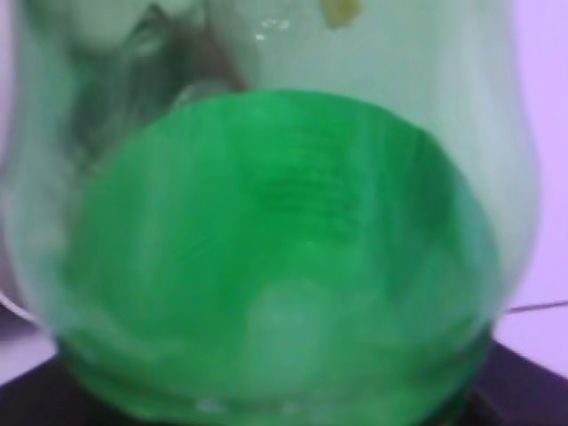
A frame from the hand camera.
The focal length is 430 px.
[request] At what distance from the camera does the surface at [526, 381] appear? (Unit: centimeters) Format: JSON
[reply] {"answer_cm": 6.4}
[request] i need the depth for the surface at [107, 396]
(Unit: centimeters) Format: JSON
[reply] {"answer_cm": 6.2}
[request] From the viewpoint of this shot, is the surface at [528, 397] under 10 centimetres away? Format: JSON
[reply] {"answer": true}
